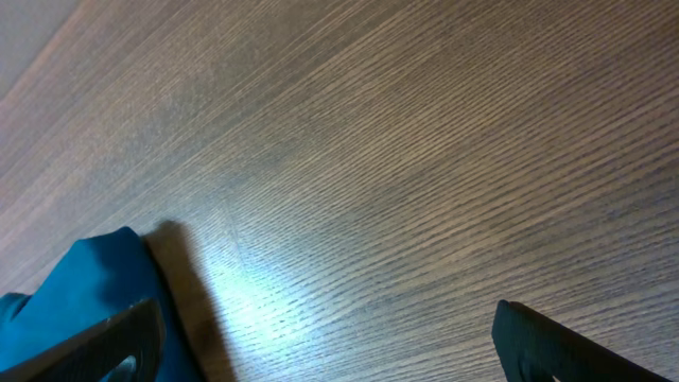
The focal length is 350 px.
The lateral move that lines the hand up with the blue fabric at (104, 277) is 14.8 cm left.
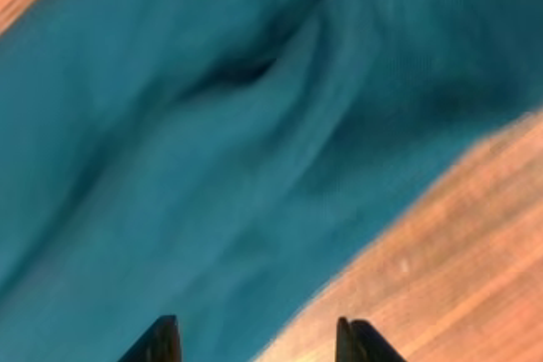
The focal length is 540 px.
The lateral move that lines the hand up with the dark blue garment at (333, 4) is 2.0 cm right.
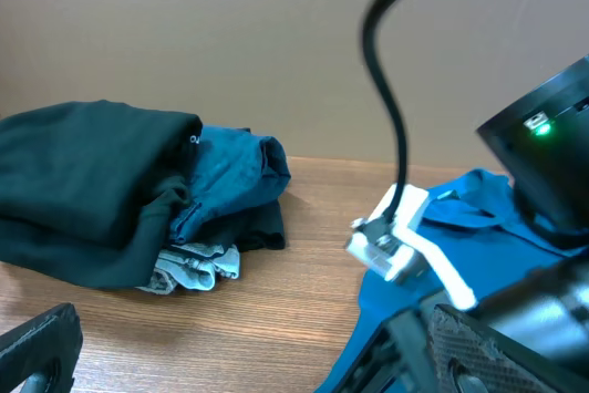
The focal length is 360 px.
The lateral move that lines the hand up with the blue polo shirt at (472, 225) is 25.2 cm right.
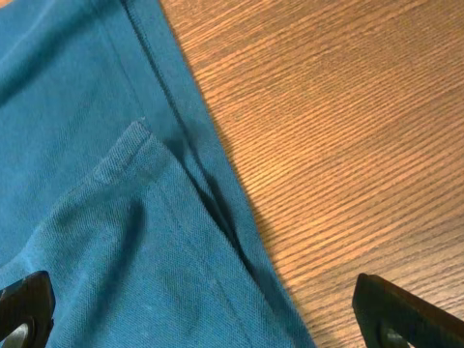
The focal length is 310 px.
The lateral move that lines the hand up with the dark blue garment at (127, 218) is 4.9 cm left.
